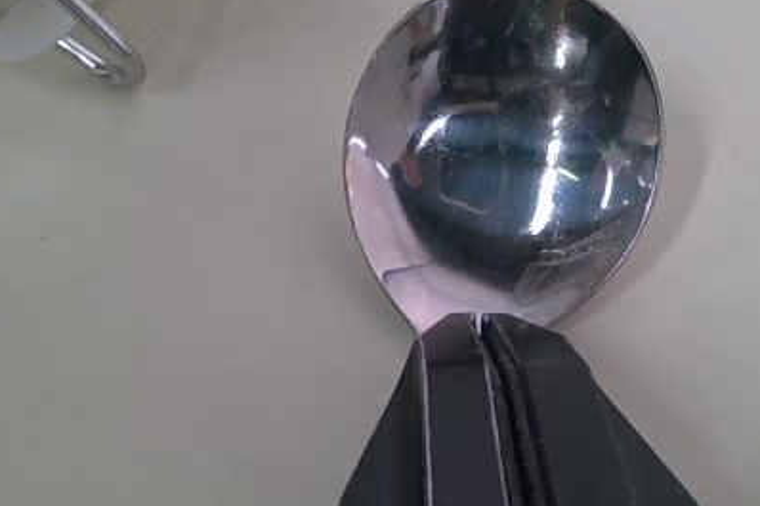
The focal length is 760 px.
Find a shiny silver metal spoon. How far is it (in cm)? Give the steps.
Position in the image: (505, 134)
Opposite edges: (345, 159), (662, 145)
Apparent size = sqrt((662 - 345)**2 + (159 - 145)**2) = 317 px
Actual size ~ 4.5 cm
Distance from the camera = focal length * actual size / apparent size = 760 * 4.5 / 317 = 10.8 cm
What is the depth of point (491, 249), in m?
0.105
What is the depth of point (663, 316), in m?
0.105
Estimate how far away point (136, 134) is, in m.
0.127
